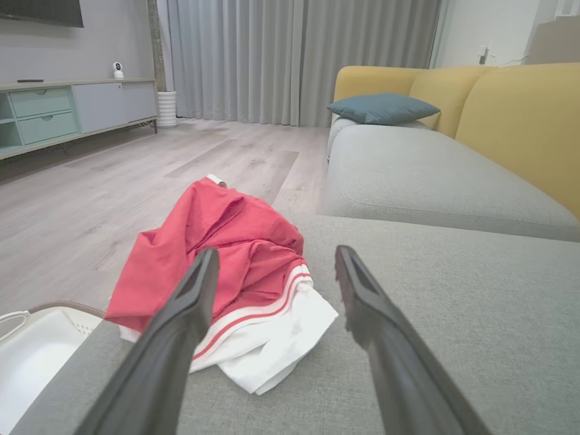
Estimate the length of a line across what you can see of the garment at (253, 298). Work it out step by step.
True size: about 17.7 cm
Edge pixels: (136, 241), (323, 332)
Size in pixels = sqrt((323 - 136)^2 + (332 - 241)^2) = 208 px
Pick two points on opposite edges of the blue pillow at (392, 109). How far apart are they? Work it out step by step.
True size: about 63.9 cm
Edge pixels: (328, 109), (438, 109)
Size in pixels = 438 - 328 = 110 px
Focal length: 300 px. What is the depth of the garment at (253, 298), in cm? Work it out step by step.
Distance from the camera = focal length * true size / size in pixels = 300 * 17.7 / 208 = 25.5 cm
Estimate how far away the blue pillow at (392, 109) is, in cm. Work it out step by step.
Distance from the camera = focal length * true size / size in pixels = 300 * 63.9 / 110 = 174.3 cm
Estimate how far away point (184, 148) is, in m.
2.43
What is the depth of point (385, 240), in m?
0.43
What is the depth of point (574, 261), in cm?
38.6
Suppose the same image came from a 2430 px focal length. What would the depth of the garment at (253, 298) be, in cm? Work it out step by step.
Distance from the camera = focal length * true size / size in pixels = 2430 * 17.7 / 208 = 206.8 cm
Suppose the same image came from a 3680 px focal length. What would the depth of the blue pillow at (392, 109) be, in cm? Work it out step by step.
Distance from the camera = focal length * true size / size in pixels = 3680 * 63.9 / 110 = 2137.7 cm
